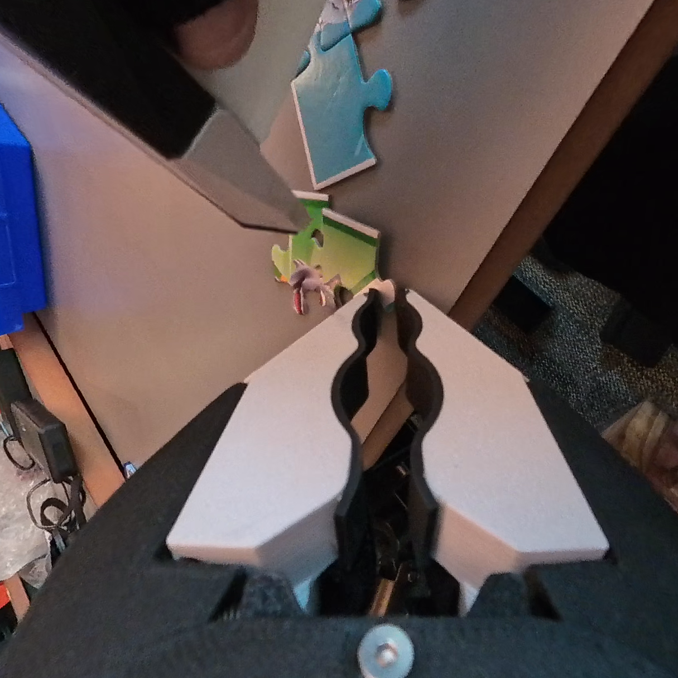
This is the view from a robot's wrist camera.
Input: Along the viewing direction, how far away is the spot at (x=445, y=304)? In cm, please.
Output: Around 14.0 cm
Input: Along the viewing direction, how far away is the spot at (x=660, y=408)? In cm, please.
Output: Around 71.7 cm
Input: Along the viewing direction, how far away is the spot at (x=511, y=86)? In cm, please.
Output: Around 10.9 cm
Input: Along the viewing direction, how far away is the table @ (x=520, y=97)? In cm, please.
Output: Around 10.8 cm
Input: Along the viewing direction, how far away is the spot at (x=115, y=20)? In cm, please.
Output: Around 7.2 cm
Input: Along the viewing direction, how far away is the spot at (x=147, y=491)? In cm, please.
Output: Around 7.6 cm
